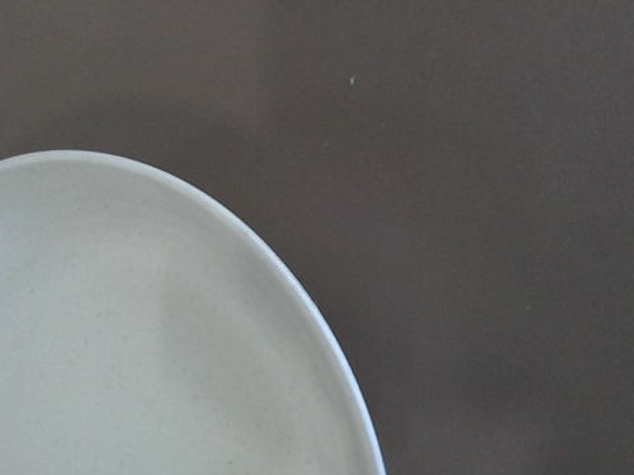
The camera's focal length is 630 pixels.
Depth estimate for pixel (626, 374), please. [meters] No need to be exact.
about 0.17 meters
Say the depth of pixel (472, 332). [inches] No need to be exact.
about 7 inches
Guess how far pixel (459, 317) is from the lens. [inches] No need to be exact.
about 7 inches
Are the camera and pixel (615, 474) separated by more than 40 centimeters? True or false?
false
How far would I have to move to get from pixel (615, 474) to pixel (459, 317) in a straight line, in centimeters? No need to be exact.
about 6 centimeters
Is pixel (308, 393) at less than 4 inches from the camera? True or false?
false
